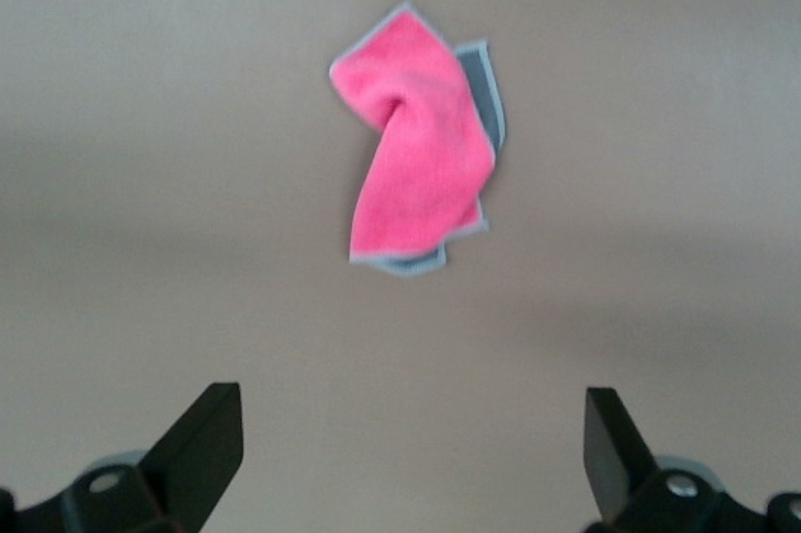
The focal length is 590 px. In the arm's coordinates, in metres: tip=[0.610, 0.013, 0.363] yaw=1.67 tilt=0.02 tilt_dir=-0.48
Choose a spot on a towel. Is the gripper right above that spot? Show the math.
Towel: at (425, 94)
Going straight down, the gripper lands at: (445, 202)
Error right in the picture ~ -0.015 m
Error up in the picture ~ 0.092 m
Picture right, in the arm's axes = (cos(yaw), sin(yaw)) = (cos(1.67), sin(1.67)) = (-0.099, 0.995)
Picture up, in the arm's axes = (-sin(yaw), cos(yaw)) = (-0.995, -0.099)
Move = error right * picture right + error up * picture up = -0.015 * (-0.099, 0.995) + 0.092 * (-0.995, -0.099) = (-0.090, -0.024) m
Target = tip + move = (0.610, 0.013) + (-0.090, -0.024) = (0.520, -0.011) m
Distance to move = sqrt((-0.090)**2 + (-0.024)**2) = 0.093 m
Lined up (within 0.02 m)? 0.093 >= 0.02, so no
